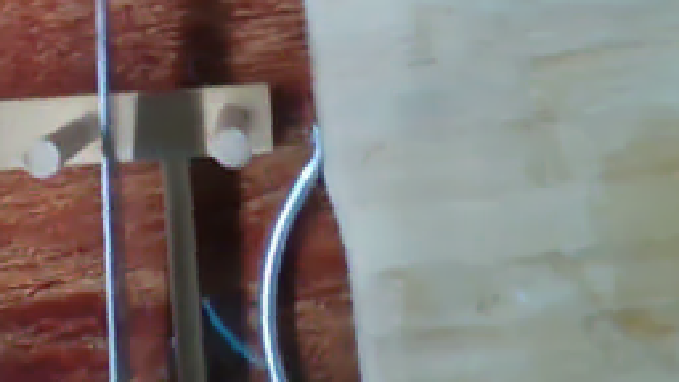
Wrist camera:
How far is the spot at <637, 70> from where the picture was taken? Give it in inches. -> 14.6
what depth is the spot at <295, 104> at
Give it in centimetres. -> 37.9
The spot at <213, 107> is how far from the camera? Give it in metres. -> 0.363
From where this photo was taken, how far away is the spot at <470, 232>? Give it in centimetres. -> 37.2
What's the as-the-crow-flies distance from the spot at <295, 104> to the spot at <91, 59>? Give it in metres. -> 0.066
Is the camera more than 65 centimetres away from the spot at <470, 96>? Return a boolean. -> false
